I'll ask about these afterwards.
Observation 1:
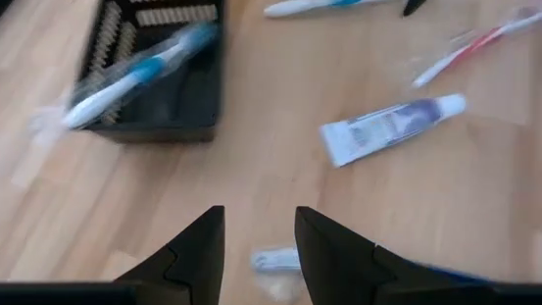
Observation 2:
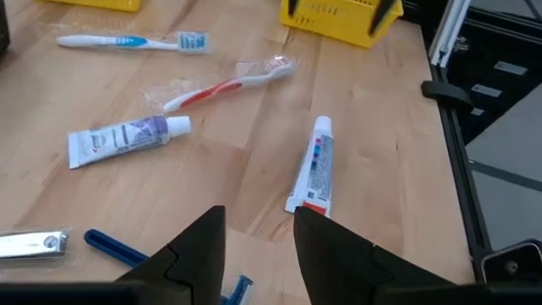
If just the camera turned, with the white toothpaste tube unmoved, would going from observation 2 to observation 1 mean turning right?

No

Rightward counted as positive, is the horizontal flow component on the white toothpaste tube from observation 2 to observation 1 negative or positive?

Positive

